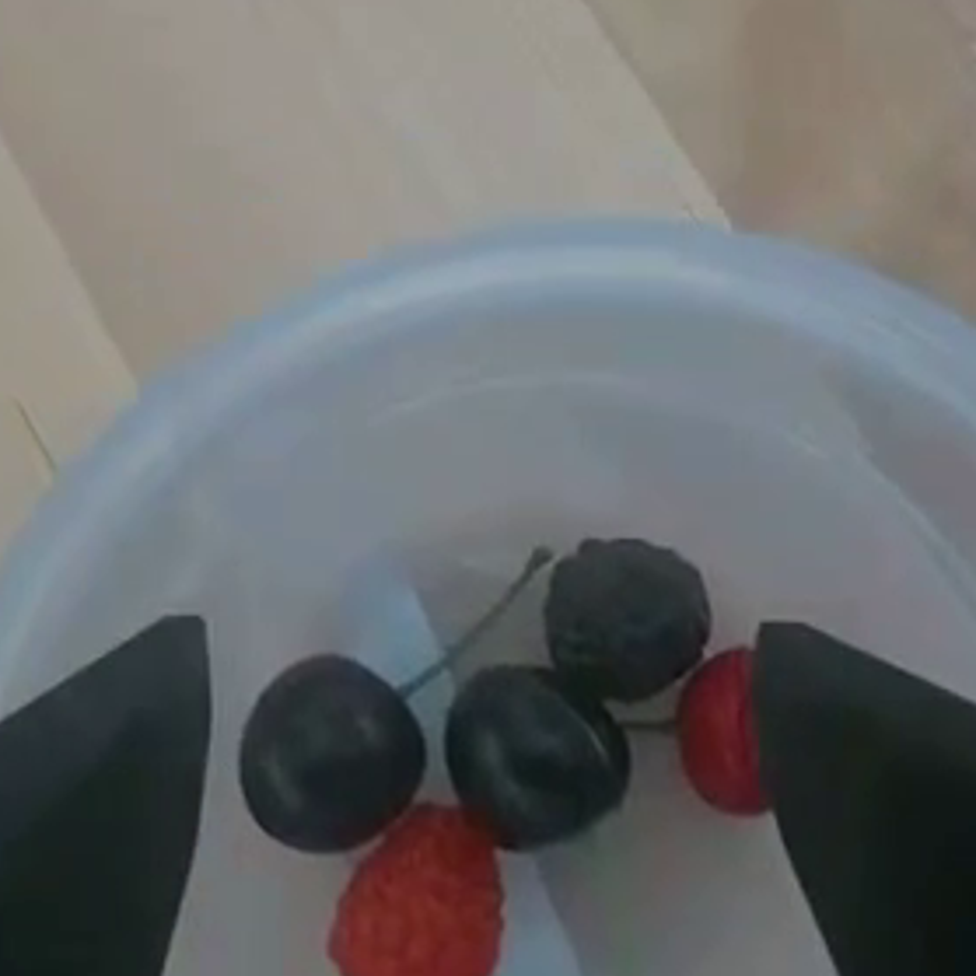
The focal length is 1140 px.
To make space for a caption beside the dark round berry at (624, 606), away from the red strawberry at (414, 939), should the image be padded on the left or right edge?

right

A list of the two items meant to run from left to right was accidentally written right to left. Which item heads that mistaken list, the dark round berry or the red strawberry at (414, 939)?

the dark round berry

